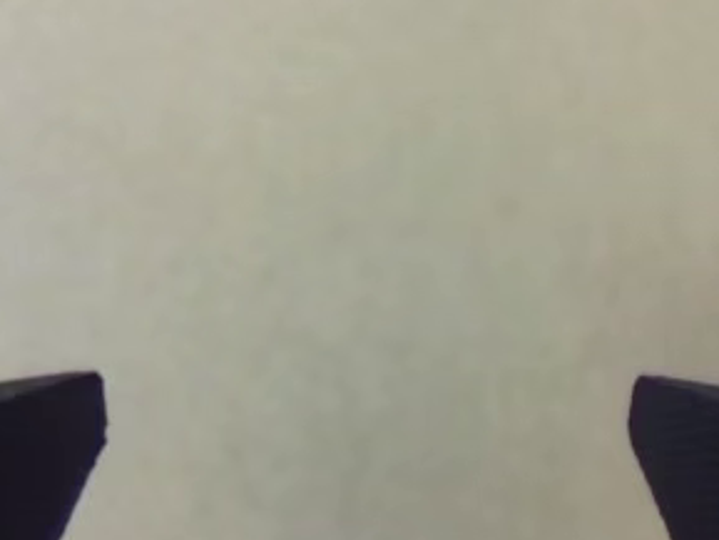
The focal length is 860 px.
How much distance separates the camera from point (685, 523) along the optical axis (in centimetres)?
9.4

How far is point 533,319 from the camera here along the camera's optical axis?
11.63 inches

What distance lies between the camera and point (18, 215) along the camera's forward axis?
0.28m

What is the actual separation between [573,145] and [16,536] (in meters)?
0.28

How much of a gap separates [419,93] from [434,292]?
0.08 meters

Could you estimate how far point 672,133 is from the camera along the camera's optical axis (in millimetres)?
328

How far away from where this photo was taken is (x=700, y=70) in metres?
0.34

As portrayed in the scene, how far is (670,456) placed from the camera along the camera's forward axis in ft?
0.32

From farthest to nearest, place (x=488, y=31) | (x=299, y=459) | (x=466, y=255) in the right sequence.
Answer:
(x=488, y=31)
(x=466, y=255)
(x=299, y=459)

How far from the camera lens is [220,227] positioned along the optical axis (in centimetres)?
29.3

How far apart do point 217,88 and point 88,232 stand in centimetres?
7.3

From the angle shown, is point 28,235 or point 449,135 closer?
point 28,235

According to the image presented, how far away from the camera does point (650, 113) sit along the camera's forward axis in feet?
1.08

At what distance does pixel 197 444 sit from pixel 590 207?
0.543 ft

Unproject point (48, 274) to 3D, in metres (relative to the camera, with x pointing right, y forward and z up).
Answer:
(-0.106, 0.280, -0.003)

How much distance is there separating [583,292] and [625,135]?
0.230 ft

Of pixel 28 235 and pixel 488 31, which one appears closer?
pixel 28 235

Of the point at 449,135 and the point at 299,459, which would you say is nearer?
the point at 299,459

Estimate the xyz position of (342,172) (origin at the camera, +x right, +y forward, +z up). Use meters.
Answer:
(-0.006, 0.305, 0.035)

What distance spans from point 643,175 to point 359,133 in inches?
4.41

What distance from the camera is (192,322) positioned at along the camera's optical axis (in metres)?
0.28

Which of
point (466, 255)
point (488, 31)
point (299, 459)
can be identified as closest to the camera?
point (299, 459)

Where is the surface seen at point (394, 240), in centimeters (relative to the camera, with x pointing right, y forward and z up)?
(1.2, 29.9, 1.0)
